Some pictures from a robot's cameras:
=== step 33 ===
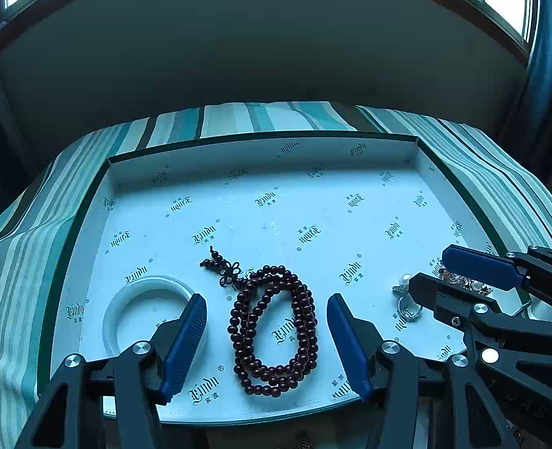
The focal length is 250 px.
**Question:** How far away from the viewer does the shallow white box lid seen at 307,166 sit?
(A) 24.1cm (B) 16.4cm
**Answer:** A

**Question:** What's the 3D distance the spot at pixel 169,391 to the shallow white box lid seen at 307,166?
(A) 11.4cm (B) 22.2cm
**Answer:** B

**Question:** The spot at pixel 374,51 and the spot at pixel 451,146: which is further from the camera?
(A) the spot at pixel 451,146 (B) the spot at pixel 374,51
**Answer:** B

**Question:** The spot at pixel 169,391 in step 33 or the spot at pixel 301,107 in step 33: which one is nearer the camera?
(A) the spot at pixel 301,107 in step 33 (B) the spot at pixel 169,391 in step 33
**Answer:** B

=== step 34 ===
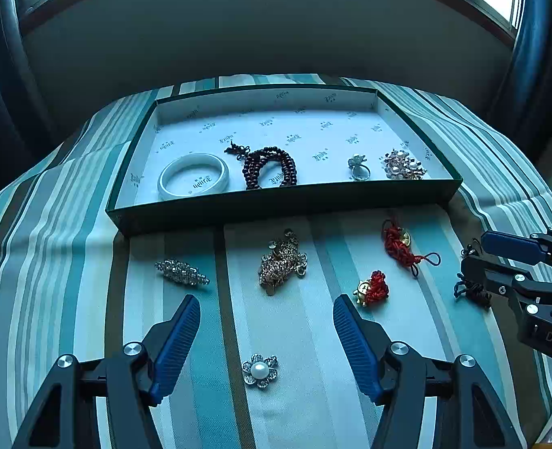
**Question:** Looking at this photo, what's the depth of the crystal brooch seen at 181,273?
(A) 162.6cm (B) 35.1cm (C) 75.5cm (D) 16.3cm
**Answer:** D

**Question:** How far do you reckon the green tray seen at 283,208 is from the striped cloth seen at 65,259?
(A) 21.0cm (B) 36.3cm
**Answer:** A

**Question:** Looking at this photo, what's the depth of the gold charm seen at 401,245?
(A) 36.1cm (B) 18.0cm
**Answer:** B

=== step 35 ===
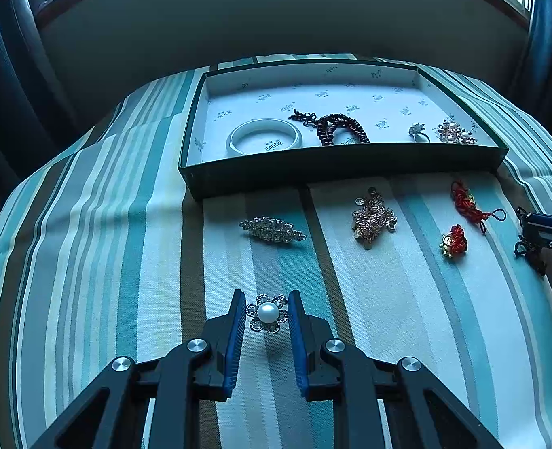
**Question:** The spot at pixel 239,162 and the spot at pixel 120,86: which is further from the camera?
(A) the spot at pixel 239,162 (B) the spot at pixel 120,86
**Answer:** B

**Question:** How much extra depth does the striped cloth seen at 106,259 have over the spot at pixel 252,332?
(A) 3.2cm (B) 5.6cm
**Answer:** A

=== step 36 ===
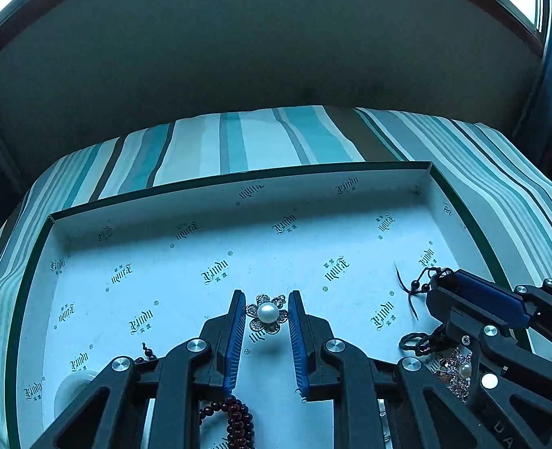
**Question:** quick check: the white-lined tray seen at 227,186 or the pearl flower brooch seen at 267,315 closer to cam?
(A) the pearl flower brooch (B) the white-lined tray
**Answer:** A

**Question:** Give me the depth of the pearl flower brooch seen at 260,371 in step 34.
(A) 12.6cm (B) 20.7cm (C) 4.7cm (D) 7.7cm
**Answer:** A

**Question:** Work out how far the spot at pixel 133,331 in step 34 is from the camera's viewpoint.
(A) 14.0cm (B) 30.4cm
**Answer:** A

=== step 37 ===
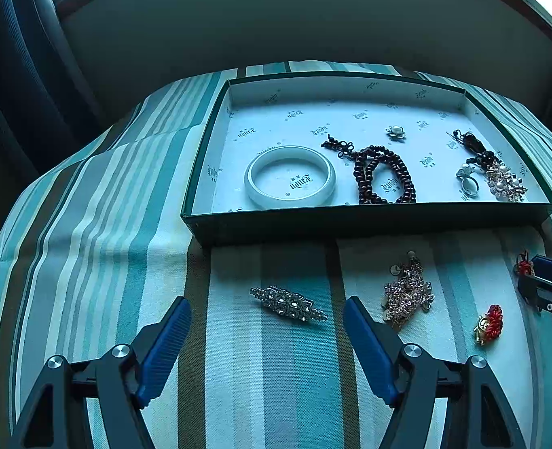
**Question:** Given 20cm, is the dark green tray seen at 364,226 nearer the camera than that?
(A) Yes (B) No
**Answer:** A

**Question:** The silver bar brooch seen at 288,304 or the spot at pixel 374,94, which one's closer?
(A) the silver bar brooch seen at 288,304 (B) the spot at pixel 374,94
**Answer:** A

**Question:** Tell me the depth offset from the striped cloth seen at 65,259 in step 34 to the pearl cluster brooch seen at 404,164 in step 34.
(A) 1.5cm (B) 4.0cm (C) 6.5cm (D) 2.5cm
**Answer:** C

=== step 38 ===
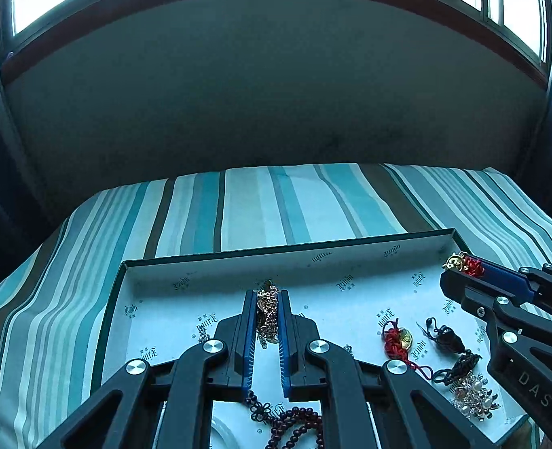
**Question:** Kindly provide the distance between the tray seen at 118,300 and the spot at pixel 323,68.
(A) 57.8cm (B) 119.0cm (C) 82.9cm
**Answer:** A

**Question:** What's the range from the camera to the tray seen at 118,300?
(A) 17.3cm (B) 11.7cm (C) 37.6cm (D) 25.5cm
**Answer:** A

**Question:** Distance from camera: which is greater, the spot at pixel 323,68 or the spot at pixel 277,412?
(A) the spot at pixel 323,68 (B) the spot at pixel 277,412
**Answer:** A

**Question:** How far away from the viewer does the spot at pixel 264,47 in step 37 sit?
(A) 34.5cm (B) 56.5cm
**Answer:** B

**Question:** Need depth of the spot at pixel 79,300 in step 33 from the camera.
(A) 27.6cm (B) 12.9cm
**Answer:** B

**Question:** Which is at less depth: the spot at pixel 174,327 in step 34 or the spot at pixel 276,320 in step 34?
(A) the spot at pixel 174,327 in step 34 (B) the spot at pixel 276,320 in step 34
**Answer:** A

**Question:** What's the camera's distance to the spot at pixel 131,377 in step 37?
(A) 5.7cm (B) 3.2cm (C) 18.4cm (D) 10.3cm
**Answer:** A

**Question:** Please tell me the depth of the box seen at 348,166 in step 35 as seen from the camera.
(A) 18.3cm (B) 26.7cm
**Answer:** A

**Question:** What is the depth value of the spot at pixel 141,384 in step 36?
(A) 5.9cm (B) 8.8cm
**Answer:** A

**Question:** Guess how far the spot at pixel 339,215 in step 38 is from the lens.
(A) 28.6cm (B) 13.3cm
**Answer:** A

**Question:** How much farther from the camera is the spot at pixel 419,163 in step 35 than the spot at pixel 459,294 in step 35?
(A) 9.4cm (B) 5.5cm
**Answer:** B

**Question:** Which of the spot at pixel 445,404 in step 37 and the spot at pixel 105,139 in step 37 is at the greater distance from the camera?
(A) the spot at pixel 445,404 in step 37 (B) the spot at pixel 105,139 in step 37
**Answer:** B

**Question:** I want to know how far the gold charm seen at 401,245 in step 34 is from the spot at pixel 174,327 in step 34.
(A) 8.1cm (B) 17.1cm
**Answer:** B

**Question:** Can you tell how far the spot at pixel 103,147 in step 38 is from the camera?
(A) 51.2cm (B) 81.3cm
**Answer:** A

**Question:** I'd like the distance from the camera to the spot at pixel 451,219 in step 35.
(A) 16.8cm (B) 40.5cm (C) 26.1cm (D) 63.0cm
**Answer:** A

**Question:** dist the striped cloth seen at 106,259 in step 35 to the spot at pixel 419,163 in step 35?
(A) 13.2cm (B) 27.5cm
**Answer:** B

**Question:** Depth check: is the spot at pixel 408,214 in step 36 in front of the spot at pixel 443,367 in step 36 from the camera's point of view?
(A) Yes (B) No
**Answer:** B

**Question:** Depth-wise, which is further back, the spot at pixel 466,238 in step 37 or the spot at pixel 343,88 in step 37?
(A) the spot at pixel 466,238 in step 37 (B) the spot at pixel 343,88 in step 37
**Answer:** B

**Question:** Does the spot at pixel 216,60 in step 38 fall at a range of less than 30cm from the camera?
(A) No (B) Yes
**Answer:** A

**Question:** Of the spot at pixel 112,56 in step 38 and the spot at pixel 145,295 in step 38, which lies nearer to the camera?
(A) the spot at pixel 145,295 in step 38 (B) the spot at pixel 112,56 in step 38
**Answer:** A

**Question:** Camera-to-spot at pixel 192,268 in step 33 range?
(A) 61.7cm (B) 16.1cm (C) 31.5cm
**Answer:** B

